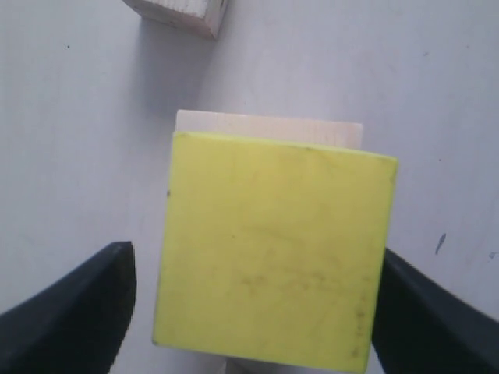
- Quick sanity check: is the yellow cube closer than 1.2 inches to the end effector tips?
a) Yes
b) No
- a
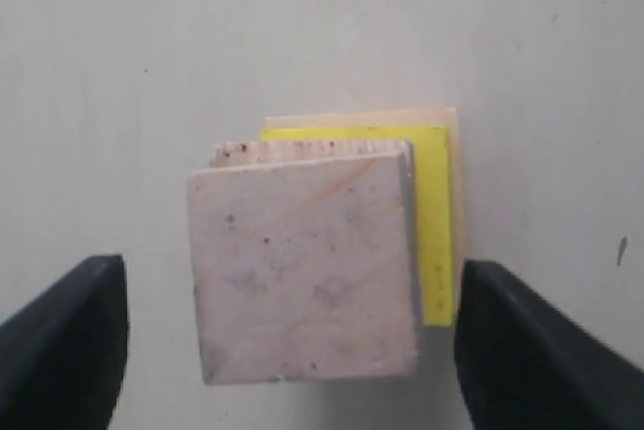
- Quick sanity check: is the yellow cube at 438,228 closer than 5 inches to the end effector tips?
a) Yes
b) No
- a
